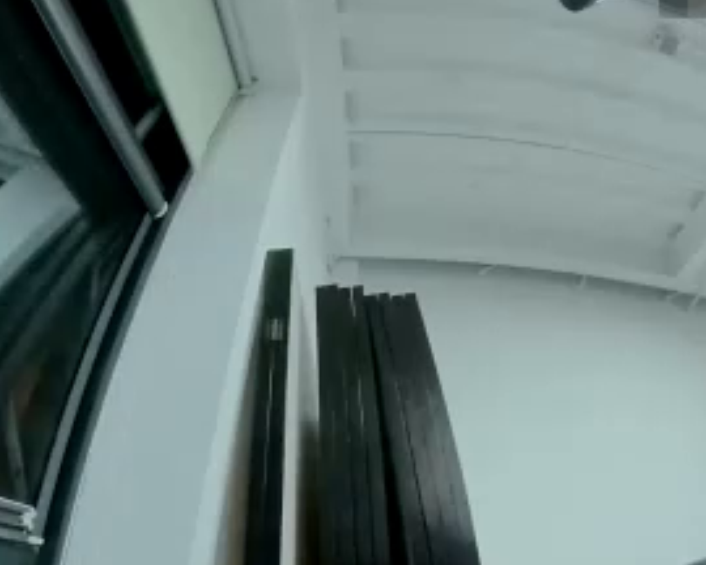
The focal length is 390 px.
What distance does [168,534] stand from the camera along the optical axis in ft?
1.59

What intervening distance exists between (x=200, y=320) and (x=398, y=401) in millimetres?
452

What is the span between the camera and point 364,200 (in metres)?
2.21

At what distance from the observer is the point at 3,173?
552 mm

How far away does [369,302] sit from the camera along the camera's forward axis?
1.01 m

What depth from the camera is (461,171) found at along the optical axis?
2.04 metres

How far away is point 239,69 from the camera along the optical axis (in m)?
1.39

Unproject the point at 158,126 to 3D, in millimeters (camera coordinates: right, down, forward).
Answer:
(-487, -436, 1008)

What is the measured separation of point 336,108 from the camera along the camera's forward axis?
1.76m

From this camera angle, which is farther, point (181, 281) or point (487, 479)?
point (487, 479)

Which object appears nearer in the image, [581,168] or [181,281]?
[181,281]

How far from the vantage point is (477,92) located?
5.723 feet

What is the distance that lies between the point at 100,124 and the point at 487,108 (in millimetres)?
1550

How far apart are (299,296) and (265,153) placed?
465mm

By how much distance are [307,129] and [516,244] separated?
1392mm

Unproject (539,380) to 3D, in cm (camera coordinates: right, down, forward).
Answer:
(92.4, 42.8, 183.8)

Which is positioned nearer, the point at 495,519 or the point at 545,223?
the point at 495,519

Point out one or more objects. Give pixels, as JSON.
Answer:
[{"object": "ribbed ceiling", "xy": [511, 27]}]
